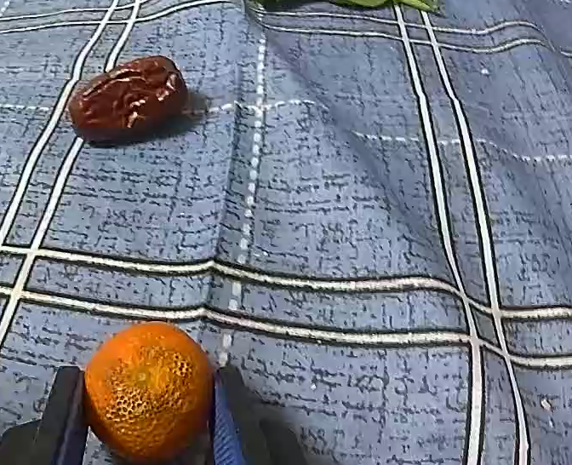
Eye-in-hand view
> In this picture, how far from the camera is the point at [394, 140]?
About 19 centimeters.
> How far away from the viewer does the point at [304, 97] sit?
About 19 centimeters.
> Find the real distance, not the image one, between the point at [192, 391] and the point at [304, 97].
About 12 centimeters.
